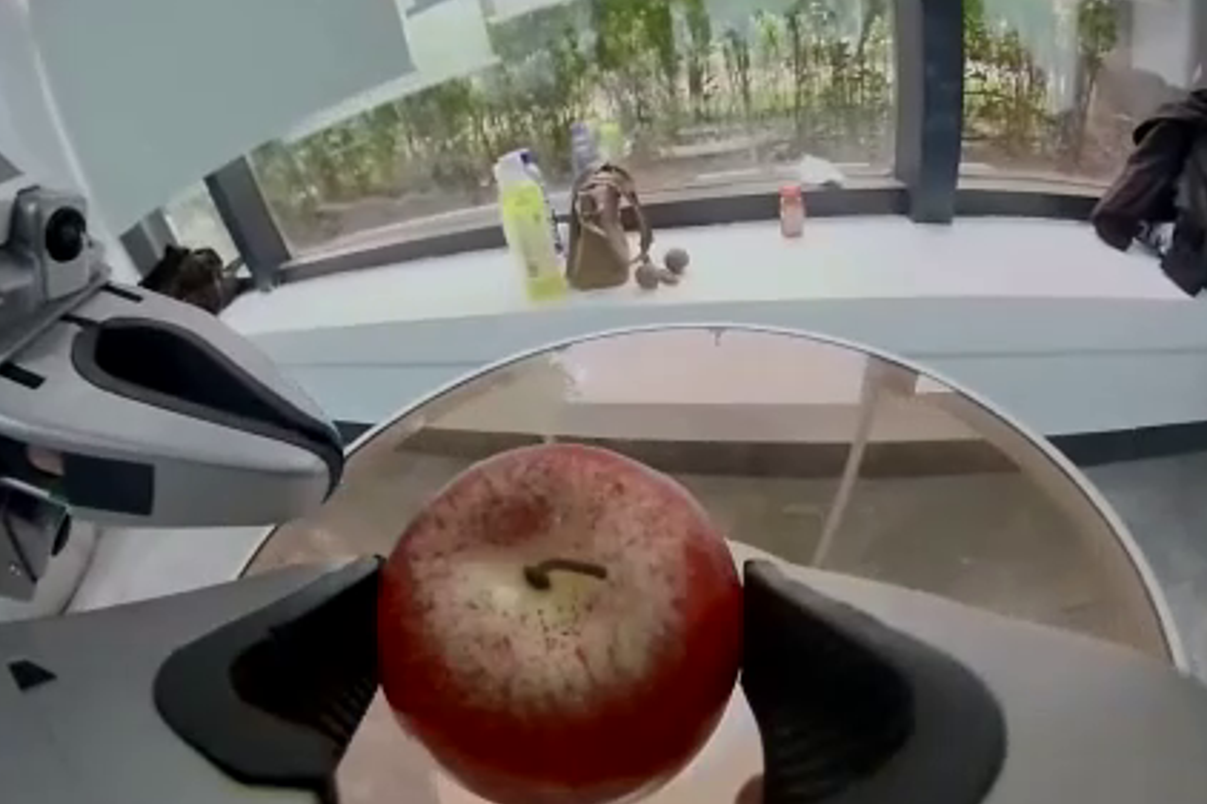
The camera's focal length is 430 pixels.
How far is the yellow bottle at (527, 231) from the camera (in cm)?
70.9
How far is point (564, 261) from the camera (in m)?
0.722
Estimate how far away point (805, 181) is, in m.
0.776
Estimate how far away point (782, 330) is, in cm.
39.0
